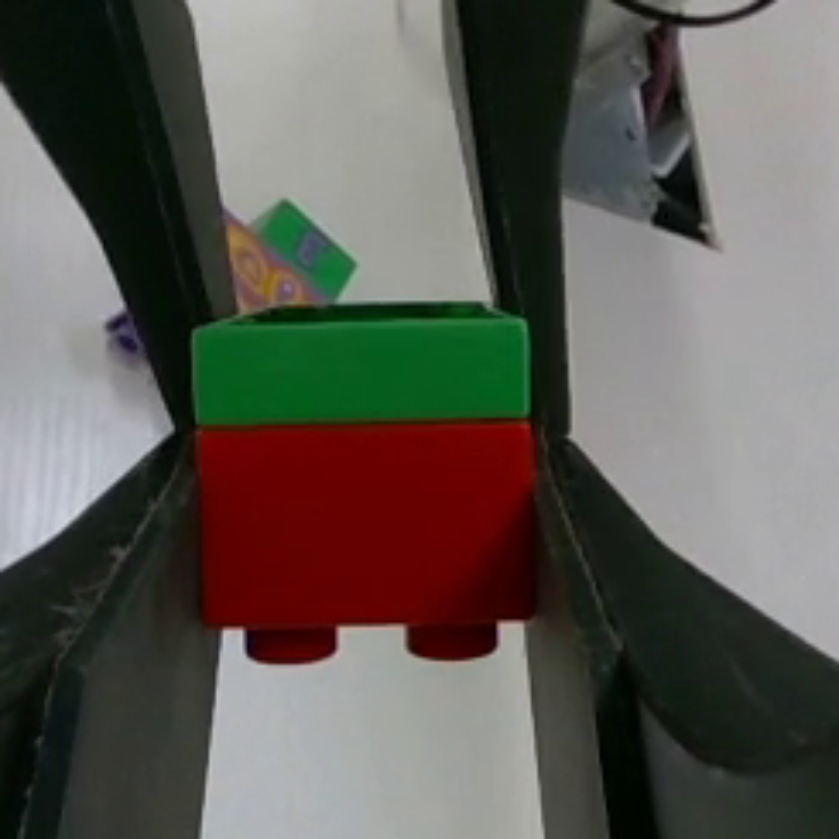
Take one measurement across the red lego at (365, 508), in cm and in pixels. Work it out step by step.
Actual size ≈ 1.9 cm
Endpoints: (364, 427), (368, 625)
Apparent size = √((368 - 364)² + (625 - 427)²) = 198 px
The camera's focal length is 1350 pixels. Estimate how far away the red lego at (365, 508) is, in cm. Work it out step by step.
Distance = focal length × actual size / apparent size = 1350 × 1.9 / 198 = 13.0 cm
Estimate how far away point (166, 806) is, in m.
0.110
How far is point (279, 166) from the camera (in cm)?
45.3
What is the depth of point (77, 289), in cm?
38.6
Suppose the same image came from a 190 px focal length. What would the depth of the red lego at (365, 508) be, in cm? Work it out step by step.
Distance = focal length × actual size / apparent size = 190 × 1.9 / 198 = 1.8 cm
